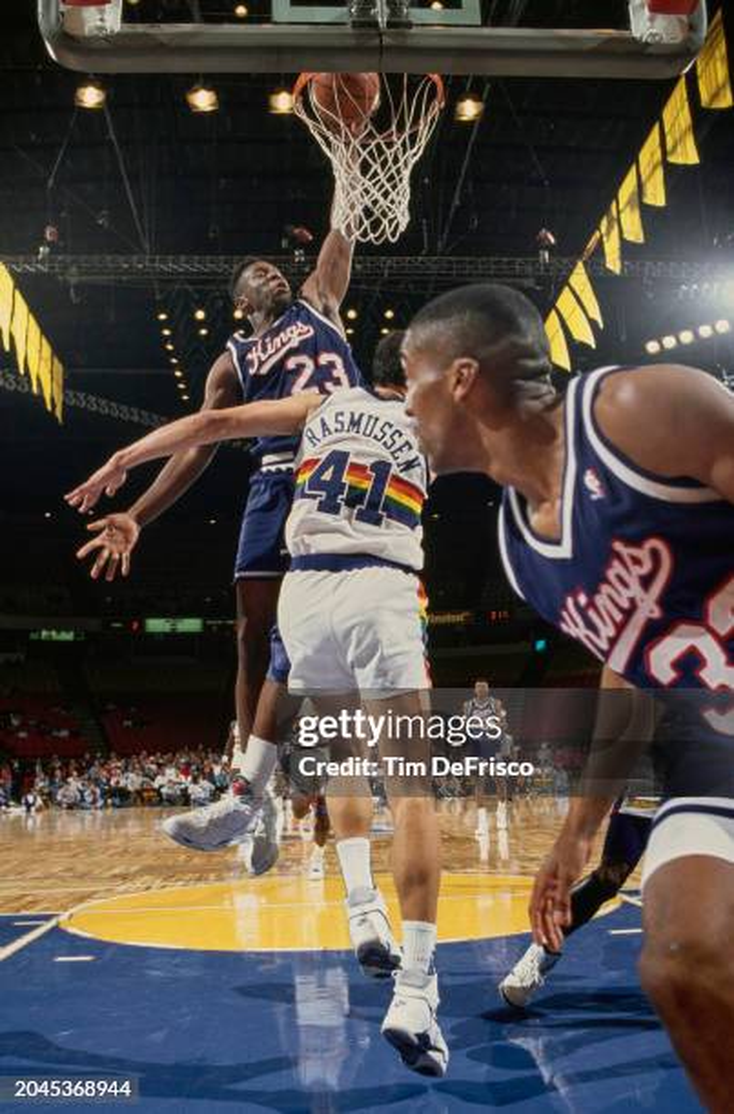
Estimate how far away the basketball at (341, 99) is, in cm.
432.8
